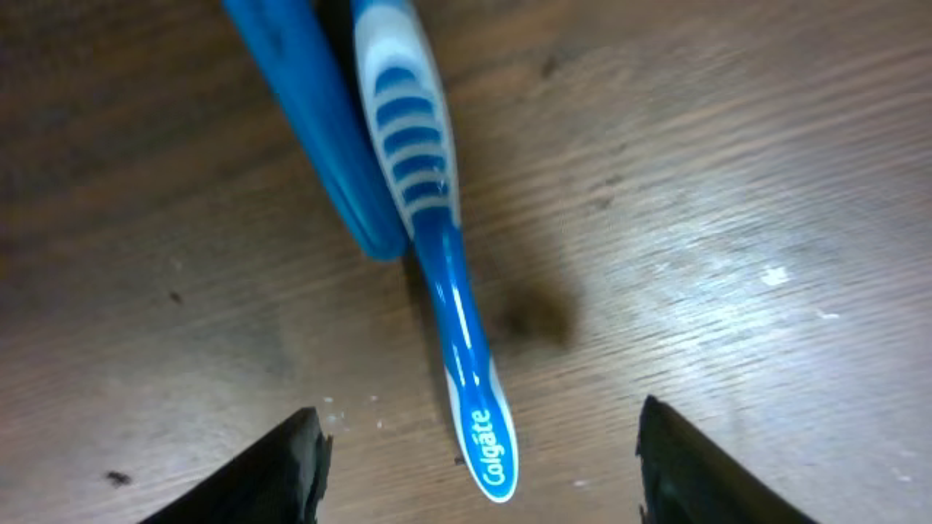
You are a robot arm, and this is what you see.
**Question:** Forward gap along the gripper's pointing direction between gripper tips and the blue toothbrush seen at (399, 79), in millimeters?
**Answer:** 11 mm

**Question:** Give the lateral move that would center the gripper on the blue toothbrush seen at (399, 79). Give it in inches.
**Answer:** left: 0.4 in

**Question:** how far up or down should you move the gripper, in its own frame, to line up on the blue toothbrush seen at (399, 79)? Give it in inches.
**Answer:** up: 2.6 in

